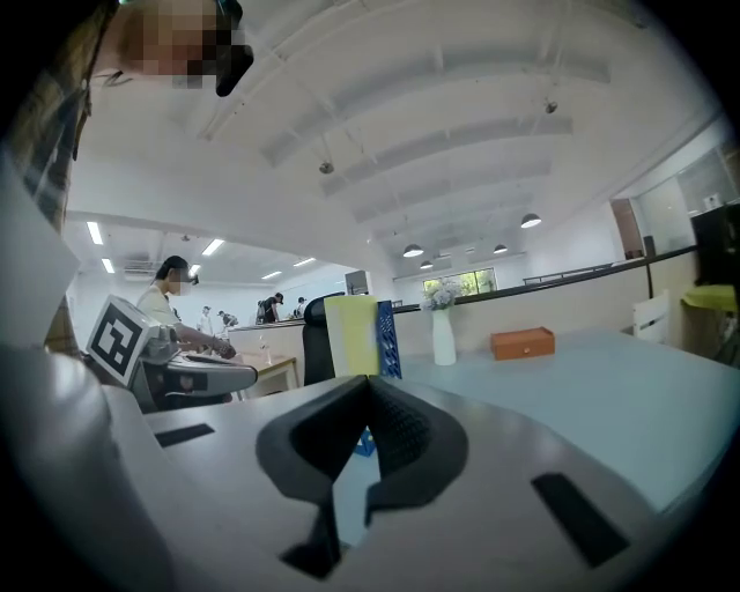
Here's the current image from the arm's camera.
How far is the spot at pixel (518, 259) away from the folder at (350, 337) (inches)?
roughly 283.5 in
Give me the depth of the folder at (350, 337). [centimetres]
roughly 32.9 cm
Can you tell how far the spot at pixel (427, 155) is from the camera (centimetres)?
roughly 266.6 cm
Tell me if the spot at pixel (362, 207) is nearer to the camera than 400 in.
yep
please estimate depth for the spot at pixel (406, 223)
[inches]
roughly 193.1 in
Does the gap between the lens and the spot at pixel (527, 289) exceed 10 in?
yep
